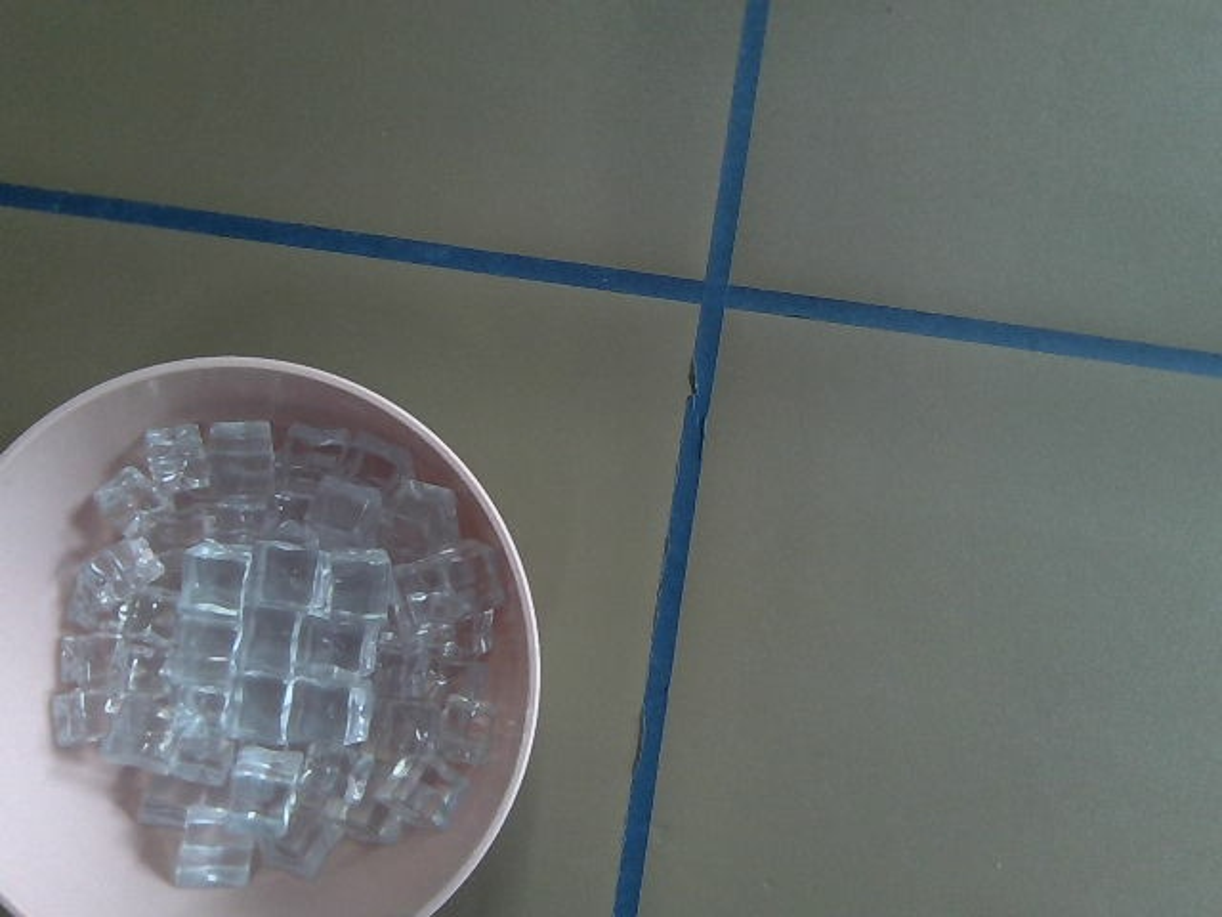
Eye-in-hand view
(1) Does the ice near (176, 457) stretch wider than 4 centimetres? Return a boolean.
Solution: False
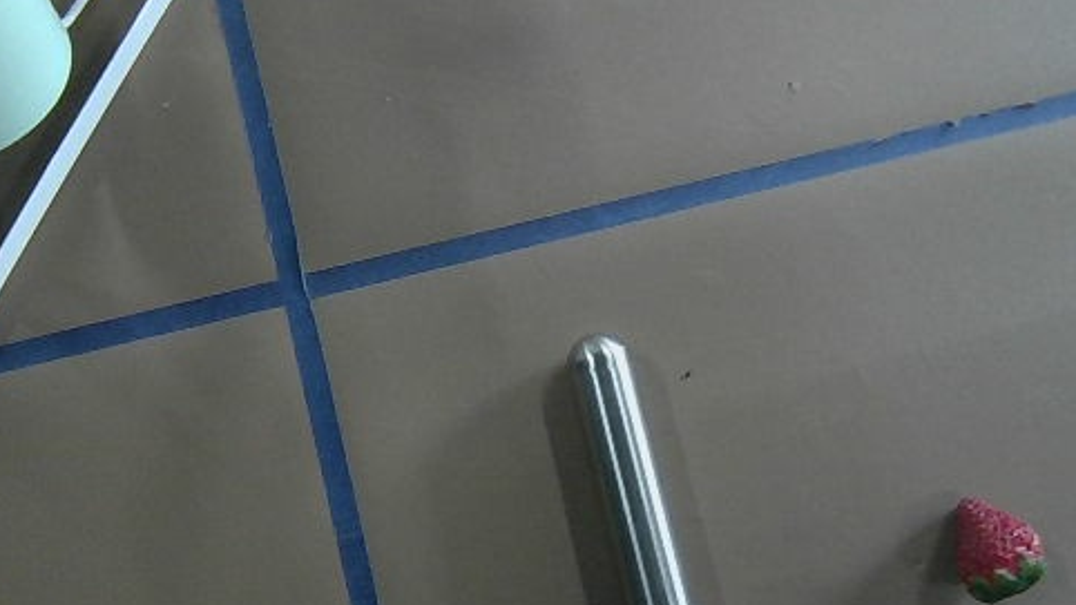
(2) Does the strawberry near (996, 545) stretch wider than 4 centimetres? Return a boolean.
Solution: False
